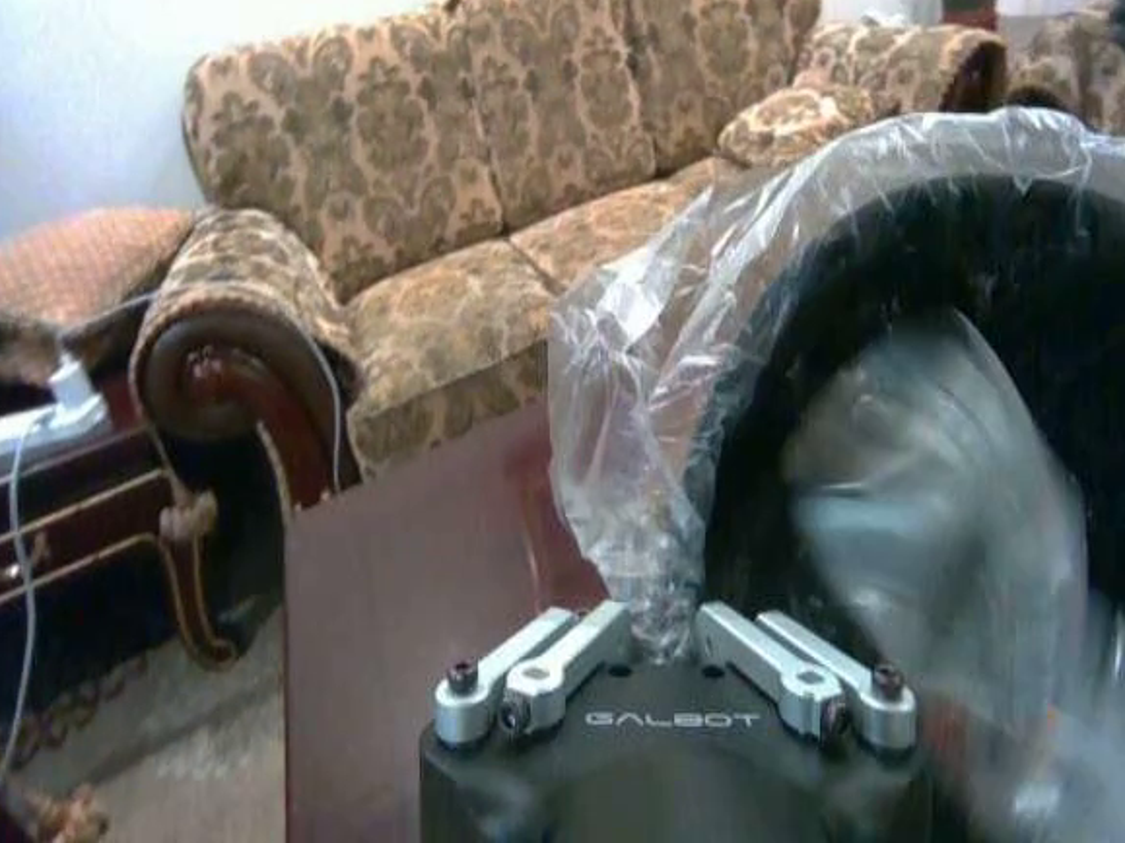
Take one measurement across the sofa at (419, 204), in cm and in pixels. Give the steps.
Physical size ≈ 214.7 cm
Opposite edges: (139, 335), (819, 19)
Apparent size = √((819 - 139)² + (335 - 19)²) = 750 px
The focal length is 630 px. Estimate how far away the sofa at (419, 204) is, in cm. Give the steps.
Distance from the camera = focal length × physical size / apparent size = 630 × 214.7 / 750 = 180.3 cm
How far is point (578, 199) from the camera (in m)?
2.007
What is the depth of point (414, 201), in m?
1.821
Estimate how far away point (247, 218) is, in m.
1.616
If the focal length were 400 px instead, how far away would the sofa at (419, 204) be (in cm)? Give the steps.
Distance from the camera = focal length × physical size / apparent size = 400 × 214.7 / 750 = 114.5 cm
